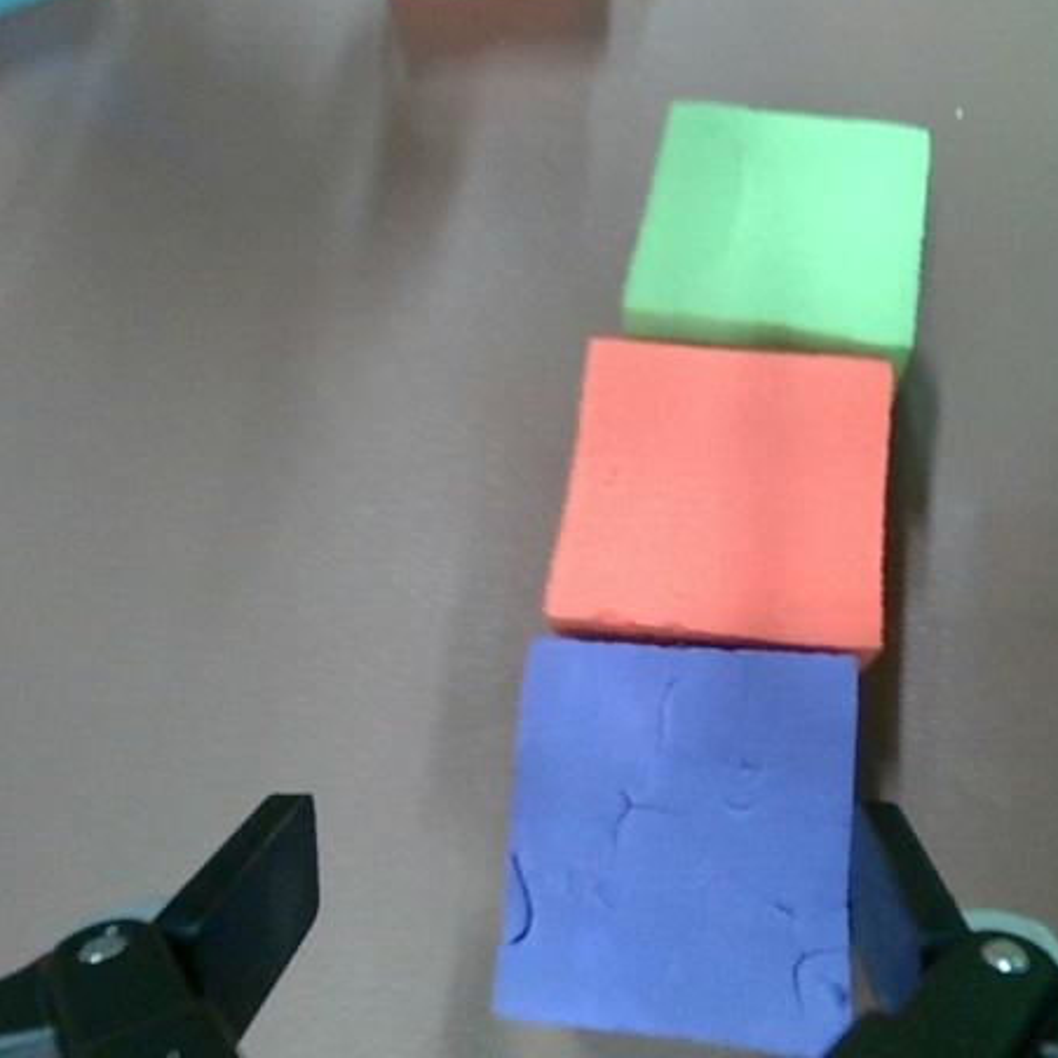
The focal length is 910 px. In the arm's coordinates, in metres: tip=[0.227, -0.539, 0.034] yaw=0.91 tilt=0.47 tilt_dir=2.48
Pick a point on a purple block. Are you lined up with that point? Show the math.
Purple block: at (683, 850)
Going straight down, the gripper lands at: (585, 849)
Offset right in the image: about 0.018 m
Offset up in the image: about 0.000 m
Image right, in the arm's axes = (cos(yaw), sin(yaw)) = (cos(0.91), sin(0.91)) = (0.614, 0.790)
Image up, in the arm's axes = (-sin(yaw), cos(yaw)) = (-0.790, 0.614)
Move = offset right * image right + offset up * image up = 0.018 * (0.614, 0.790) + 0.000 * (-0.790, 0.614) = (0.011, 0.014) m
New position = tip + move = (0.227, -0.539) + (0.011, 0.014) = (0.238, -0.525) m
Distance to move = sqrt(0.011^2 + 0.014^2) = 0.018 m
Lined up (within 0.02 m)? 0.018 < 0.02, so yes
